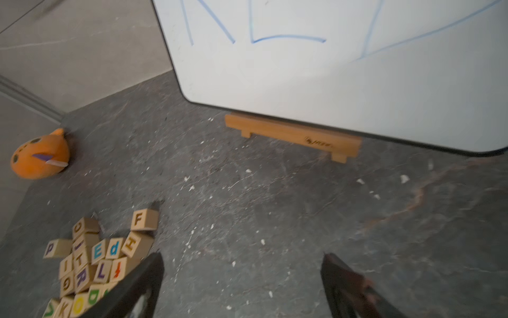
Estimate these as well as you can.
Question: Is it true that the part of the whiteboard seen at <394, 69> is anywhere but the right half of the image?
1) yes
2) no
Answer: 2

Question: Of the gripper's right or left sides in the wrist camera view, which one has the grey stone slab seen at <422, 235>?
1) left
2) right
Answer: 2

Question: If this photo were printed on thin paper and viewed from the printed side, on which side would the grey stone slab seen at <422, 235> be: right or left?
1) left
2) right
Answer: 2

